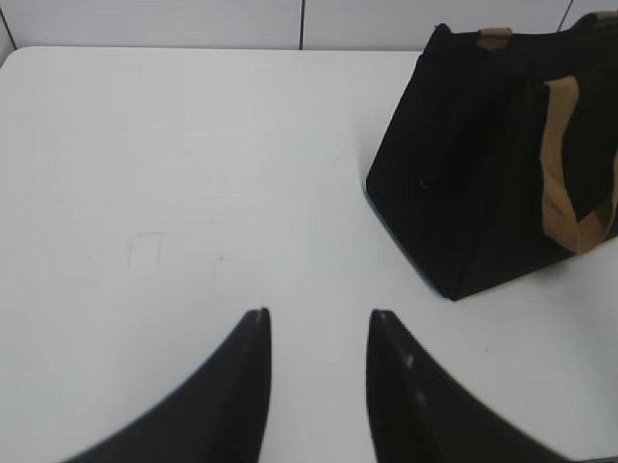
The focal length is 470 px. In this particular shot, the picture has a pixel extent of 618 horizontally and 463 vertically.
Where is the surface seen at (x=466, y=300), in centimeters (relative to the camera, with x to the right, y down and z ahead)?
(13.8, 7.3, 42.2)

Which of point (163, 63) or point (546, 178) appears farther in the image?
point (163, 63)

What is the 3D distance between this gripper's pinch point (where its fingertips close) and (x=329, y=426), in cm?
25.4

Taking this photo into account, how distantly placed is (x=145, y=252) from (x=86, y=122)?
0.23m

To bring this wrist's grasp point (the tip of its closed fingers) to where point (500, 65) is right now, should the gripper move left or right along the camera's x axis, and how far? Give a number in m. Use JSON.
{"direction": "right", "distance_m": 0.127}

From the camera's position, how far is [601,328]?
1.335ft

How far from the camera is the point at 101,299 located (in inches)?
16.09

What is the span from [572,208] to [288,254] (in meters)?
0.24

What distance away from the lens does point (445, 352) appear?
0.39 metres

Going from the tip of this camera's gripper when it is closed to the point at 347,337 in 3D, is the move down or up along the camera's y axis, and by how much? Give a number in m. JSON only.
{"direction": "down", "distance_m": 0.067}

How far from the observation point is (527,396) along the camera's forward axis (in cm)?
36.4

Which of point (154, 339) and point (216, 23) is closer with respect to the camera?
point (154, 339)

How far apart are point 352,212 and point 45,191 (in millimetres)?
318

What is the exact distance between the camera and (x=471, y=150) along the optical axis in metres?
0.36

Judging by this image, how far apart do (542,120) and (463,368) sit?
0.20 meters

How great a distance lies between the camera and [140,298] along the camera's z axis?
1.346 ft

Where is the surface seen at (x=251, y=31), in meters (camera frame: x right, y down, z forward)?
(-0.083, -0.258, 0.660)

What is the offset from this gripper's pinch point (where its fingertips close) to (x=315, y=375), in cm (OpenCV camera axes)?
(0.1, 9.0, 24.9)

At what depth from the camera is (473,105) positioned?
0.35 meters

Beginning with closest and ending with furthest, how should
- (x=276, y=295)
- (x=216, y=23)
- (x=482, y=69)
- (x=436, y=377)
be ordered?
(x=436, y=377) < (x=482, y=69) < (x=276, y=295) < (x=216, y=23)

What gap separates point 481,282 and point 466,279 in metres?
0.02

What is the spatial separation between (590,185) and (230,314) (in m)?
0.31

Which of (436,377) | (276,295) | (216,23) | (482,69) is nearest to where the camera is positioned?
(436,377)

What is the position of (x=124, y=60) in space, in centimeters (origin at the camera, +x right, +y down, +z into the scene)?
(-26.6, -22.3, 67.7)

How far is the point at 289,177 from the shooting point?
523 mm

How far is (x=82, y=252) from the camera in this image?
442mm

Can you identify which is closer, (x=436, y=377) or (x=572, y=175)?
(x=436, y=377)
